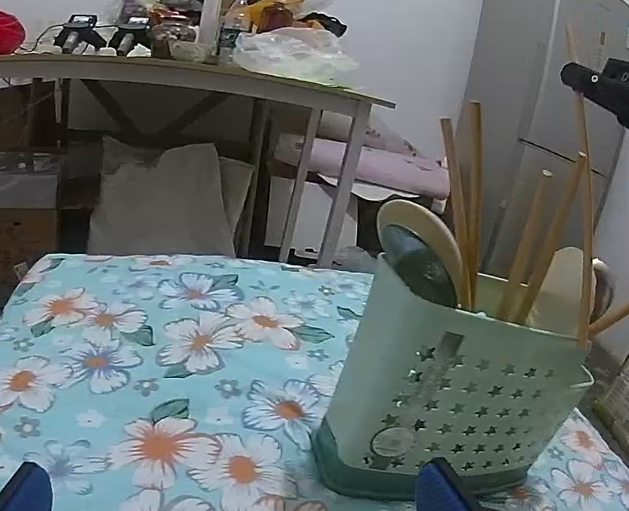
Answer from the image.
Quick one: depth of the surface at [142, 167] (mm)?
1363 mm
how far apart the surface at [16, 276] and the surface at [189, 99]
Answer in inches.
40.7 in
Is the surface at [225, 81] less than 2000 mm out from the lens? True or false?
true
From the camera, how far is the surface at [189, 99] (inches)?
72.3 in
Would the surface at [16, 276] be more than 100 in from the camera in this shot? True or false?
false
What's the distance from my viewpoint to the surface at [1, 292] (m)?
1.140 m
